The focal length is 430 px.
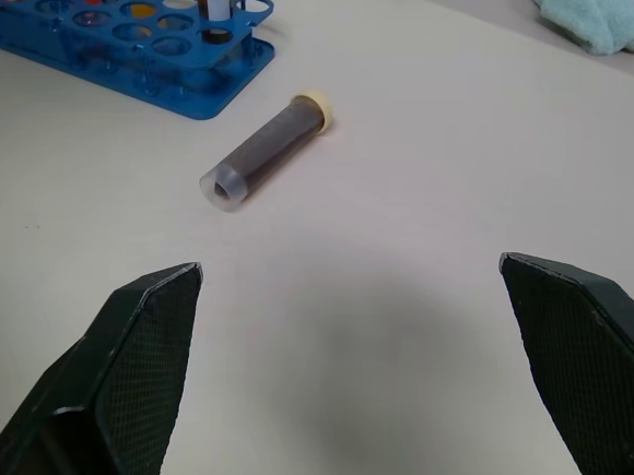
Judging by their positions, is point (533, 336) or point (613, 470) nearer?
point (613, 470)

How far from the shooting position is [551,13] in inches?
18.88

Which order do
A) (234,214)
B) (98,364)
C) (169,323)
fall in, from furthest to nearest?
(234,214), (169,323), (98,364)

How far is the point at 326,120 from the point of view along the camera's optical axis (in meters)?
0.328

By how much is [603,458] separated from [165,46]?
14.31 inches

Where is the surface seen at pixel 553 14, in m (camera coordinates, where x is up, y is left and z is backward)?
(0.248, -0.262, -0.480)

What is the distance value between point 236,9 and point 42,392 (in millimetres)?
381

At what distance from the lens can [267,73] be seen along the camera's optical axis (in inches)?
15.39

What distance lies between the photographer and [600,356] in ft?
0.220

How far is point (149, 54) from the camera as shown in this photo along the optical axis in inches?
12.63

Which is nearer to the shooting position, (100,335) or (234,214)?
(100,335)

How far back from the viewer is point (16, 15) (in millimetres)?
342

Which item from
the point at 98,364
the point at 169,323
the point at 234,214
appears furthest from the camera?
the point at 234,214

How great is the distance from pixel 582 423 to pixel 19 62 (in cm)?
45.9

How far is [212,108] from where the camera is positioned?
1.122 ft

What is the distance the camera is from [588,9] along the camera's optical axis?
1.558 feet

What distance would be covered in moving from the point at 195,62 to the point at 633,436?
1.081 ft

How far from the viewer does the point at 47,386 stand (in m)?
0.058

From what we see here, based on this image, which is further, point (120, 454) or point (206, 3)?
point (206, 3)

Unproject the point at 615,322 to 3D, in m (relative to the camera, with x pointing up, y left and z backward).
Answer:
(-0.013, -0.046, -0.066)

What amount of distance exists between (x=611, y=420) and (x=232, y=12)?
0.386 metres

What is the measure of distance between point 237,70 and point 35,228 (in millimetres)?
207

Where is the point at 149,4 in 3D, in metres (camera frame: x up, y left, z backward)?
(0.196, 0.141, -0.362)
